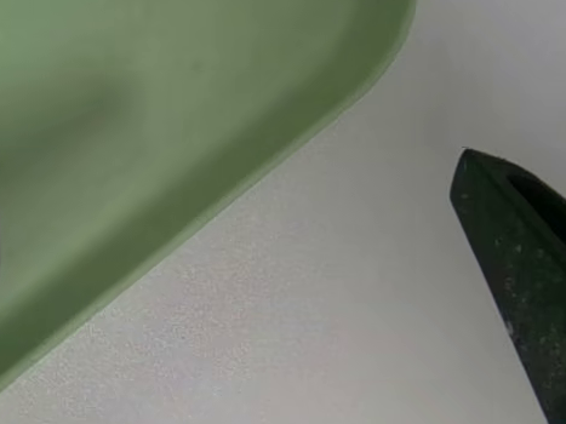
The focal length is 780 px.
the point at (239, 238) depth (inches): 8
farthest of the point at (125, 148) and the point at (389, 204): point at (389, 204)
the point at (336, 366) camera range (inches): 9
